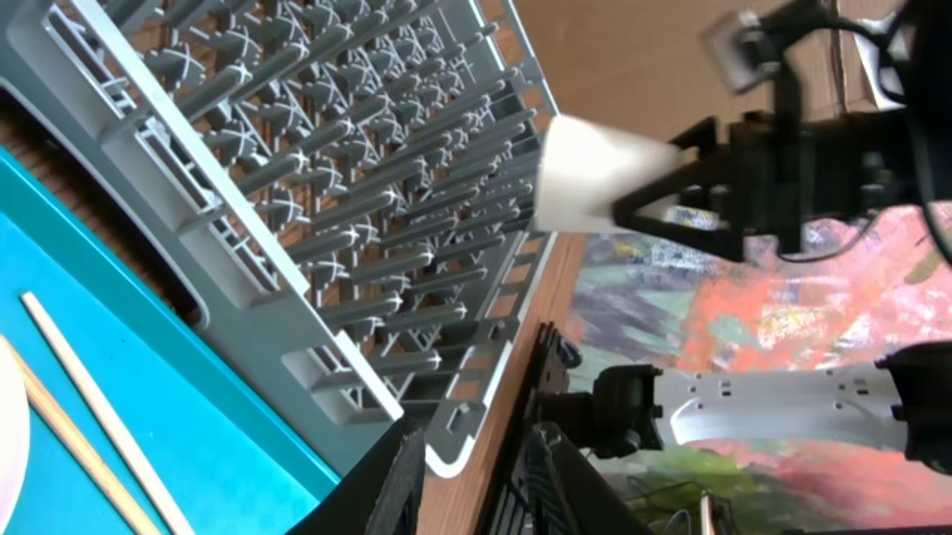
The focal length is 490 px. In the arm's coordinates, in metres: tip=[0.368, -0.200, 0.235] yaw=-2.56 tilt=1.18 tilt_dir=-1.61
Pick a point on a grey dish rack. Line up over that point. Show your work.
Grey dish rack: pixel (246, 79)
Where the gripper would land: (51, 449)
Gap right in the image ≈ 0.005 m
Gap up in the image ≈ 0.179 m
Image right, in the arm's axes = (cos(yaw), sin(yaw)) = (cos(-2.56), sin(-2.56)) = (-0.836, -0.549)
Image up, in the arm's axes = (-sin(yaw), cos(yaw)) = (0.549, -0.836)
Move = gap right · image right + gap up · image up = 0.005 · (-0.836, -0.549) + 0.179 · (0.549, -0.836) = (0.094, -0.152) m
Target = tip + move = (0.368, -0.200) + (0.094, -0.152) = (0.462, -0.352) m
Distance to move = √(0.094² + (-0.152)²) = 0.179 m
Lined up before the move (within 0.02 m)? 0.179 ≥ 0.02, so no
